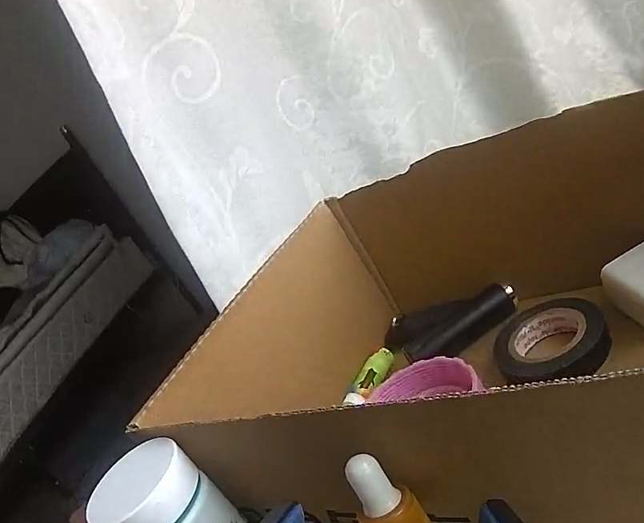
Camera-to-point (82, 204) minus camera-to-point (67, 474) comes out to 20.5 in.
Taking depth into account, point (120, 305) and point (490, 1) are 65.4 in apart.
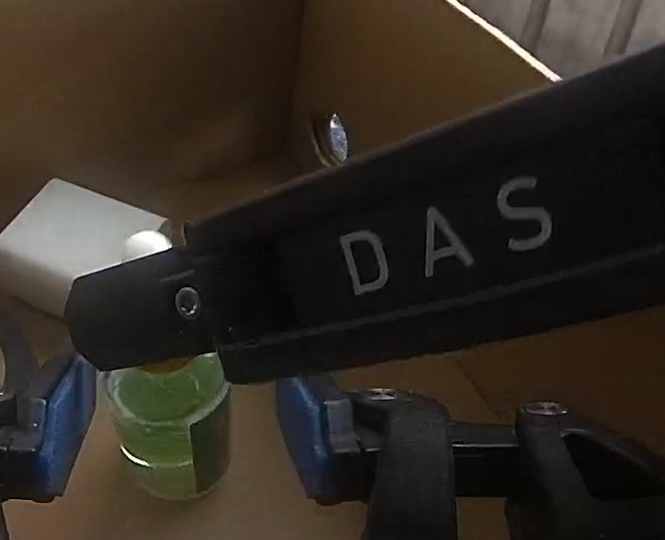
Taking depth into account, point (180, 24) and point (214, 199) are 2.8 in apart.
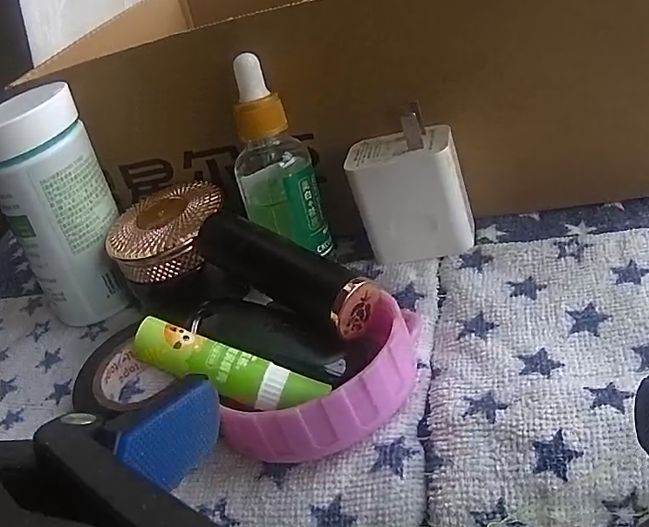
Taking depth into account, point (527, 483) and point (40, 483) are 4.9 in apart.
